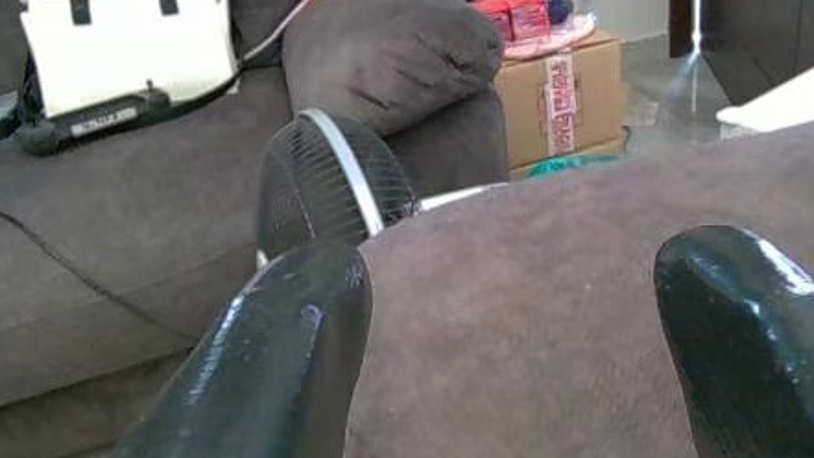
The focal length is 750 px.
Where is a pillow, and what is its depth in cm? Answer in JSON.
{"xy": [392, 47], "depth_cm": 88.9}
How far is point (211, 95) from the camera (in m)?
1.109
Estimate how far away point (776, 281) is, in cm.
8.1
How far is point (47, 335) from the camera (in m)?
0.897
